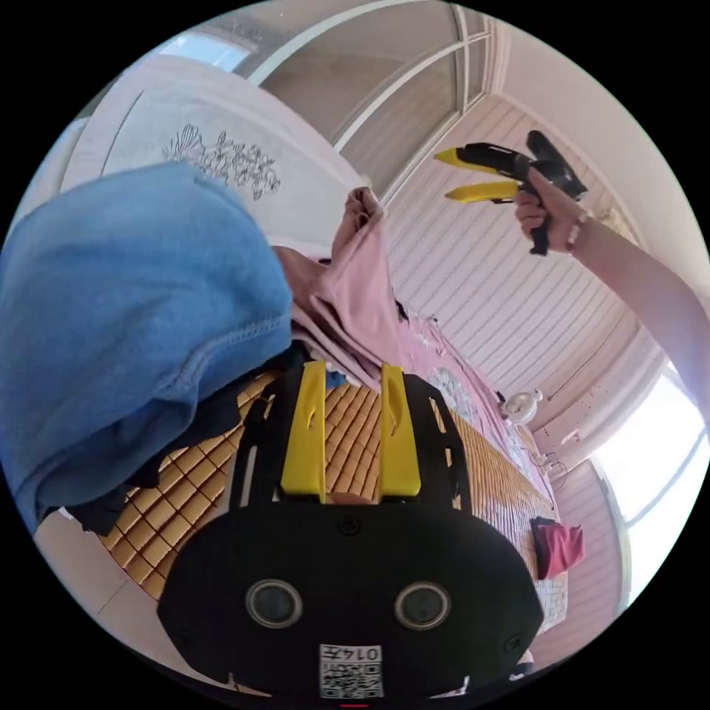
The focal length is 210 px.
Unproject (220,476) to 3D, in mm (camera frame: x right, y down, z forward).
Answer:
(-194, 162, 226)

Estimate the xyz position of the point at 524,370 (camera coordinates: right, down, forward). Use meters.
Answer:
(1.836, 0.100, 1.862)

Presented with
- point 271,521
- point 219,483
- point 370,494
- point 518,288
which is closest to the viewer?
point 271,521

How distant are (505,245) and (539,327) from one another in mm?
904

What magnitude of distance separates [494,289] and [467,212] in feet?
2.738

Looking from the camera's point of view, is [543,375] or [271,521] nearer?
[271,521]

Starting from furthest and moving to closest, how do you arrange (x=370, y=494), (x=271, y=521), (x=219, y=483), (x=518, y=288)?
1. (x=518, y=288)
2. (x=370, y=494)
3. (x=219, y=483)
4. (x=271, y=521)

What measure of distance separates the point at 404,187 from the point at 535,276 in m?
1.658

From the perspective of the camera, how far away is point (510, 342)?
6.037 feet

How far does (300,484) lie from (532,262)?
2.483 metres

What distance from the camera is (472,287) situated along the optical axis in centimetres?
183.8

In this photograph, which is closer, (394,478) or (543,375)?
(394,478)

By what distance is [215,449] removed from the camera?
24.9 cm

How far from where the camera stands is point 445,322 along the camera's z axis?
2064 mm

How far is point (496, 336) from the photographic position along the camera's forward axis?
188.8cm

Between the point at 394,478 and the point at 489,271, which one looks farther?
the point at 489,271

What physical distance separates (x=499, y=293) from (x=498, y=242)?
20.82 inches

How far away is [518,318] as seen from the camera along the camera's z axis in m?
1.732

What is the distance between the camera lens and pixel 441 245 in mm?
1829

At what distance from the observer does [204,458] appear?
228 mm

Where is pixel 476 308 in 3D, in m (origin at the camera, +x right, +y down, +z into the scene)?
(1.208, -0.534, 1.888)

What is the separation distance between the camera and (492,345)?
1.933m

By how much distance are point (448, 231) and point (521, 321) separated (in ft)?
3.881
